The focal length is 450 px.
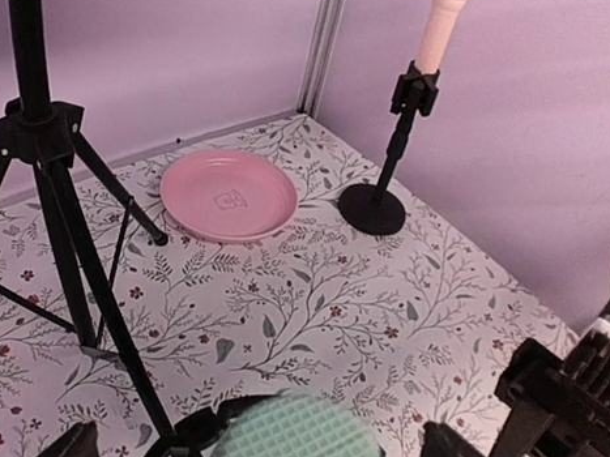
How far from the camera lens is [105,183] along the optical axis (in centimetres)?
35.3

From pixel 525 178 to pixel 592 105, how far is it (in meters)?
0.164

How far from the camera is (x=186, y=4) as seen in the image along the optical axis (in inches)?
23.04

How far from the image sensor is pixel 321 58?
0.851 m

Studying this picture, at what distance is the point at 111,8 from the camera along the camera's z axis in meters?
0.507

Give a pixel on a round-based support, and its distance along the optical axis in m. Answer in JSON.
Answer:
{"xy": [380, 199], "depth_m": 0.692}

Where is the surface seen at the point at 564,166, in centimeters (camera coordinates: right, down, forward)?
(39.6, -9.2, 59.6)

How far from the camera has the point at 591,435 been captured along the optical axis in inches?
6.61

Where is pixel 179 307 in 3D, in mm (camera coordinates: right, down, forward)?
(-144, 92, 496)

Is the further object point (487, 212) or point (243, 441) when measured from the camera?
point (487, 212)

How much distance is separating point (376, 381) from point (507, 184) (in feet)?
1.305

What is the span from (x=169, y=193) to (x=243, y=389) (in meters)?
0.298

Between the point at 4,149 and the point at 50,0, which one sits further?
the point at 50,0

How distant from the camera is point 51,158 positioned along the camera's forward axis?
22.4cm

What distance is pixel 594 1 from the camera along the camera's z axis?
1.537 ft

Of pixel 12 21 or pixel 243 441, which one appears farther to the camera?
pixel 12 21

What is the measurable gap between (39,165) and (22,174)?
411 mm

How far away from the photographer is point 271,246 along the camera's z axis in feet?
1.972
